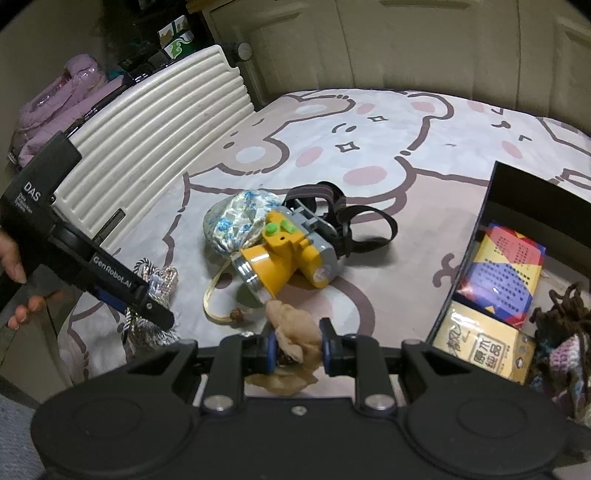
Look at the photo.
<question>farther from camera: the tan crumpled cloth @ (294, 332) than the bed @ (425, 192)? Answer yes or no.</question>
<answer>no</answer>
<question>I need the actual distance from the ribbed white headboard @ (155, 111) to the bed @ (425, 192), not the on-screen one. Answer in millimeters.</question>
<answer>approximately 463 millimetres</answer>
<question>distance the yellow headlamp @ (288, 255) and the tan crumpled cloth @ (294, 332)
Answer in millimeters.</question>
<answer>approximately 103 millimetres</answer>
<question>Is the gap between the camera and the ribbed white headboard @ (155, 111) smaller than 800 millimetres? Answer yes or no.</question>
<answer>yes</answer>
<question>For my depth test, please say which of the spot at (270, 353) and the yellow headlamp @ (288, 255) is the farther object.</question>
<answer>the yellow headlamp @ (288, 255)</answer>
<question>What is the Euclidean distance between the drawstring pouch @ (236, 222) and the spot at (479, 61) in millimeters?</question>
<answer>approximately 500 millimetres</answer>
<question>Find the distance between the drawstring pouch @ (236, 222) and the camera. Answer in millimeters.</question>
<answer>approximately 263 millimetres</answer>
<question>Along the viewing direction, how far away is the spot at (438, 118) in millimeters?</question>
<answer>approximately 358 millimetres</answer>
